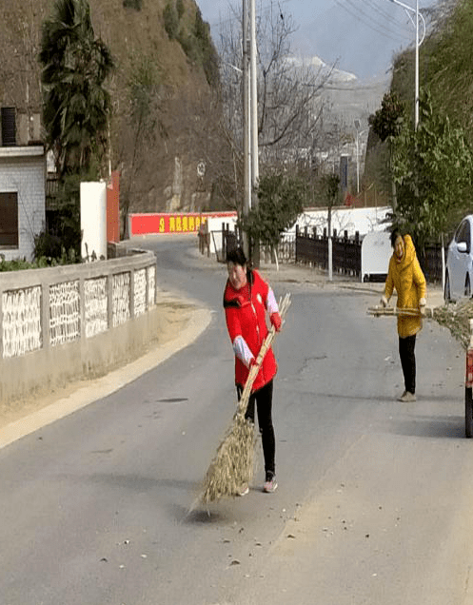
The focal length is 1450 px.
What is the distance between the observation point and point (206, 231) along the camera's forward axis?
6469cm

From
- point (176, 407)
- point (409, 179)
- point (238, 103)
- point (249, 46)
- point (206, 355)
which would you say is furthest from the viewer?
point (238, 103)

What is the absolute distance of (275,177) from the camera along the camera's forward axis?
167ft

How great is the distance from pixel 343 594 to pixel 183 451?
5045 millimetres

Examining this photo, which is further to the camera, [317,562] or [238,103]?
[238,103]

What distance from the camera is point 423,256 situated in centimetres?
4166

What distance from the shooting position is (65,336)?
18513 mm

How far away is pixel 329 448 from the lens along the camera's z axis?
12663mm

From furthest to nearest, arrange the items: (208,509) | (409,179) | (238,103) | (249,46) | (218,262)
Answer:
(238,103)
(218,262)
(249,46)
(409,179)
(208,509)

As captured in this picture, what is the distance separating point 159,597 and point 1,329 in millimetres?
8472

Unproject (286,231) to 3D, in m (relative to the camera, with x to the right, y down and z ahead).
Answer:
(1.89, -2.66, 54.42)

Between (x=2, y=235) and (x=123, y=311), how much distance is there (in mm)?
25555

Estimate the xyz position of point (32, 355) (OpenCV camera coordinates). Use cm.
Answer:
(-240, 62, 1702)

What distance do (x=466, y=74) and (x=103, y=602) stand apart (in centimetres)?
3958

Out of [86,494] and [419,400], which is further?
[419,400]

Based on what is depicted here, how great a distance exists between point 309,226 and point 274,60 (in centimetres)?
957

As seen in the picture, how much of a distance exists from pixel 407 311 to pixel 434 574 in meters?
7.58

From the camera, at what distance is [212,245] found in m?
66.9

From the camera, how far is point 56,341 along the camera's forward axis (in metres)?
18.1

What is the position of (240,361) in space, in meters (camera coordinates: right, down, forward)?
(0.03, 0.44, 10.79)

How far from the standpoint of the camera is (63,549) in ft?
28.9

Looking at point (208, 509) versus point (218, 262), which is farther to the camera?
point (218, 262)

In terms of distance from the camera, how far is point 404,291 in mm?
16095
